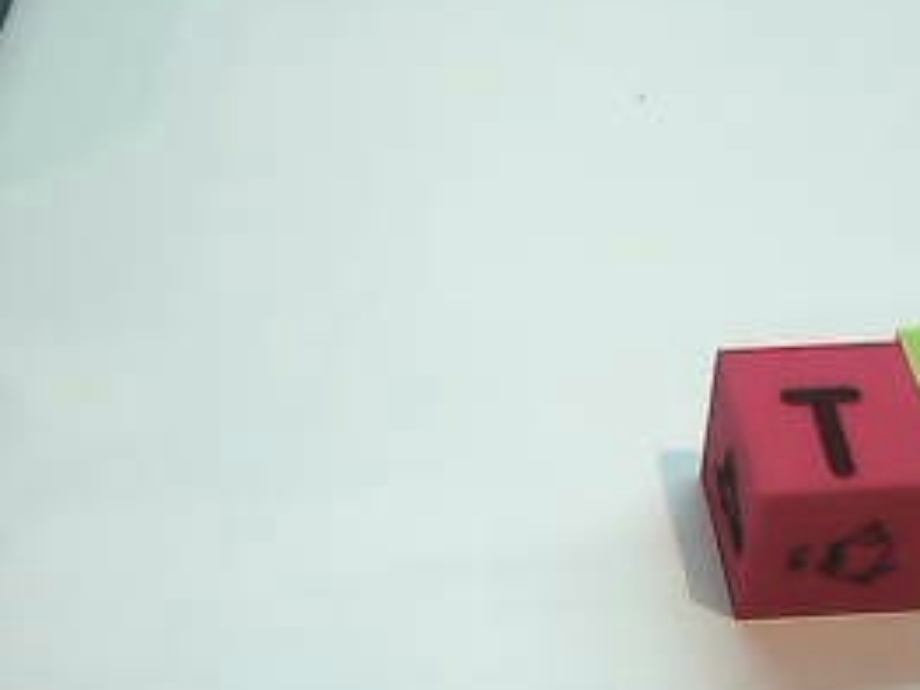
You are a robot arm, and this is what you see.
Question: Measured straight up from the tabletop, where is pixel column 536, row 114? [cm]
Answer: 0.0

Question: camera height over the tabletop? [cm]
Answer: 34.9

